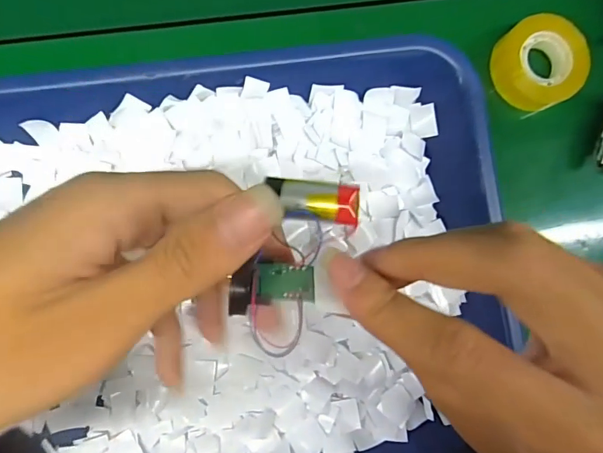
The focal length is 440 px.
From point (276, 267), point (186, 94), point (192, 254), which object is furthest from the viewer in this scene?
point (186, 94)

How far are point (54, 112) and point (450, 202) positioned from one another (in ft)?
0.782

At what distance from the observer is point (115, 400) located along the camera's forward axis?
0.248m

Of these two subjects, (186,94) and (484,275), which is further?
(186,94)

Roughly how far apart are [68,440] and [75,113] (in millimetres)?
186

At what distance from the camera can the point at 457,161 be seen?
0.267 metres

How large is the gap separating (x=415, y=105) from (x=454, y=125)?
2.8 cm

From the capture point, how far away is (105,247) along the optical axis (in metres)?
0.126

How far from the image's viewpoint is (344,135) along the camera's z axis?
265mm

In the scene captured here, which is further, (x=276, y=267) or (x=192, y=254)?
(x=276, y=267)

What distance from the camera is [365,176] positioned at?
0.264m

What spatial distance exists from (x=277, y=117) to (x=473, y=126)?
0.380 feet

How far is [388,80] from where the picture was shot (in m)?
0.271

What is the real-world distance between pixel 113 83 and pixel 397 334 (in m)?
0.197

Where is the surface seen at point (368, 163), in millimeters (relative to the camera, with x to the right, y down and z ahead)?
(41, -38, 266)

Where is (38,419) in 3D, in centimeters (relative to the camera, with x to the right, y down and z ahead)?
(-15.1, 11.1, 24.9)

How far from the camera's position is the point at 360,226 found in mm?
259

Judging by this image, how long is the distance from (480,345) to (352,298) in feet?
0.127

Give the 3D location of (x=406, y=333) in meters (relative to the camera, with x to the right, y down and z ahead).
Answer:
(0.030, 0.030, 0.124)

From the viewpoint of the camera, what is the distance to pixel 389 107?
0.277 metres

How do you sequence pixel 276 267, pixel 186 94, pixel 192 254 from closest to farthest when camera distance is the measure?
pixel 192 254 → pixel 276 267 → pixel 186 94

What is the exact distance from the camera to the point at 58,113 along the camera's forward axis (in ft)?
0.795

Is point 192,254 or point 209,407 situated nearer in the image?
point 192,254
